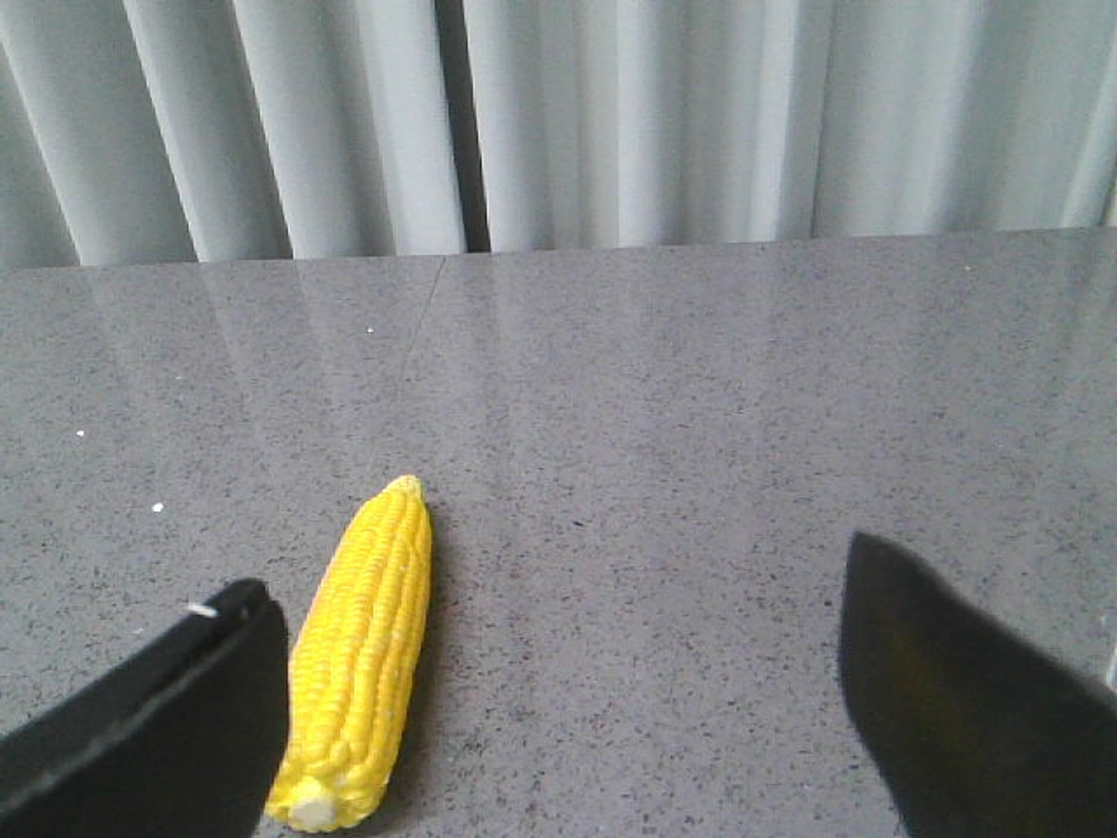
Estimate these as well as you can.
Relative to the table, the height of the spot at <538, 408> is 0.0 in.
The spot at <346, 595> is 1.9 in above the table.
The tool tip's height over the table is 8.0 in.
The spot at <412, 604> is 1.4 in above the table.
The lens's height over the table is 11.6 in.
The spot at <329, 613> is 1.9 in above the table.
